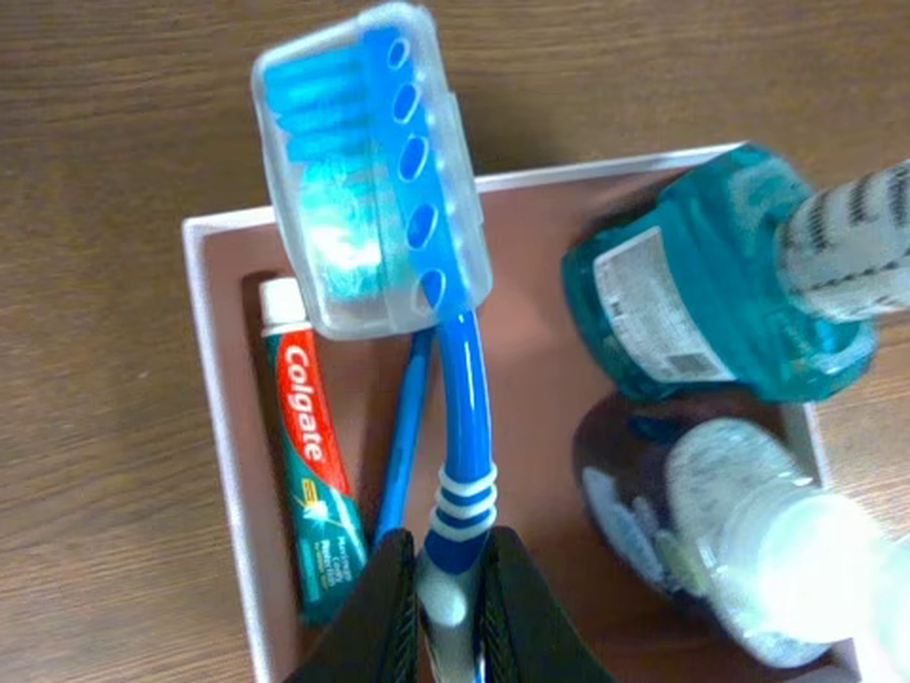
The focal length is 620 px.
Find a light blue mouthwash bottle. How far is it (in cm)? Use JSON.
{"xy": [730, 291], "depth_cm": 17.8}
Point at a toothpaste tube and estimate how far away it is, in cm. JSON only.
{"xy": [330, 547], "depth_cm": 25.6}
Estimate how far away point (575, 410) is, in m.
0.29
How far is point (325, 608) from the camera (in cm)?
25.6
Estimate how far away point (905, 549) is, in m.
0.14
